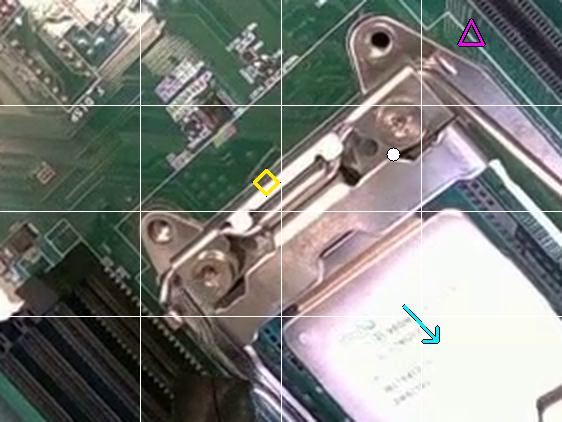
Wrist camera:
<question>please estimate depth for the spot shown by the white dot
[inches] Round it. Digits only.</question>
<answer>6</answer>
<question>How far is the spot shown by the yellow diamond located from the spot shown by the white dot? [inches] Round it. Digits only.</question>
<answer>1</answer>
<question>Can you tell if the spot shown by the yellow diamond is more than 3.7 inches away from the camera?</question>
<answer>Yep</answer>
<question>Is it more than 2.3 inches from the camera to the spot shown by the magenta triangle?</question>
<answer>Yep</answer>
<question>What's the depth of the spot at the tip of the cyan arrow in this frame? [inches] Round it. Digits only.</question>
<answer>6</answer>
